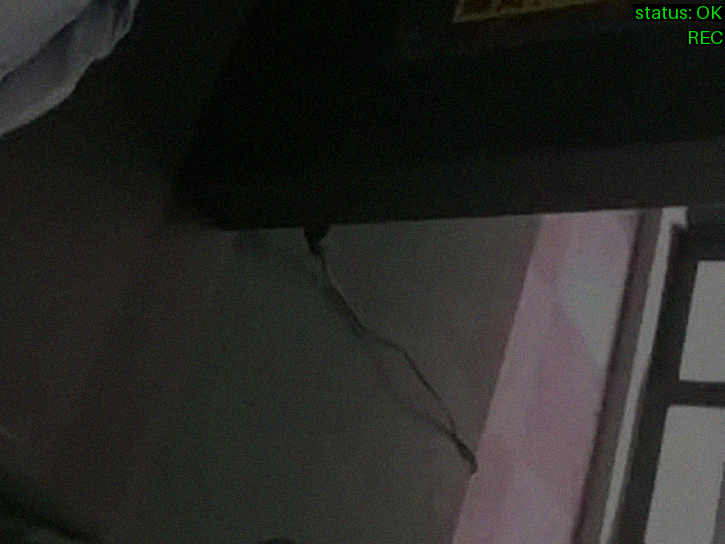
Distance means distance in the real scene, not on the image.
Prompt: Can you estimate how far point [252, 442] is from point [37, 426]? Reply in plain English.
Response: Roughly 148 millimeters.

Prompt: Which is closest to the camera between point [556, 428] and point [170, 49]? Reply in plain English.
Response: Point [170, 49] is closer.

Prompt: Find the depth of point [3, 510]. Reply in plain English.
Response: About 355 millimeters.

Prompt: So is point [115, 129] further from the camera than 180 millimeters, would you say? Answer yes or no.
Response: Yes.

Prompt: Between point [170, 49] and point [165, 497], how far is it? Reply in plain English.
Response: 190 millimeters

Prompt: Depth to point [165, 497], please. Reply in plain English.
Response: Roughly 434 millimeters.

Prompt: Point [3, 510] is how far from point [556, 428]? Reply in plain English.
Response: Close to 1776 millimeters.

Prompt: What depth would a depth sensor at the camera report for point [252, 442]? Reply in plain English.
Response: Maybe 486 millimeters.

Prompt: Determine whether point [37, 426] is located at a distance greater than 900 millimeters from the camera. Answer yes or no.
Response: No.

